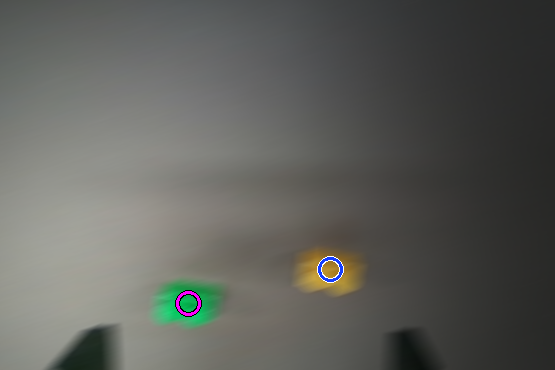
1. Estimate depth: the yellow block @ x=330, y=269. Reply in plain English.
The depth is 55.6 centimeters.
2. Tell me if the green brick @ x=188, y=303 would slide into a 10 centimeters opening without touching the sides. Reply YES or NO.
YES.
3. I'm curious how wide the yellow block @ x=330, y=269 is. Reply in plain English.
Close to 4.5 centimeters.
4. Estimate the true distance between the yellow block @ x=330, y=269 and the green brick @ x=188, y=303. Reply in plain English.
The distance is about 17.3 centimeters.
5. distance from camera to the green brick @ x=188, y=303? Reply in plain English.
The depth is 56.0 centimeters.
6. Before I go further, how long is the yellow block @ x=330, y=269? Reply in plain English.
Estimated 6.8 centimeters.
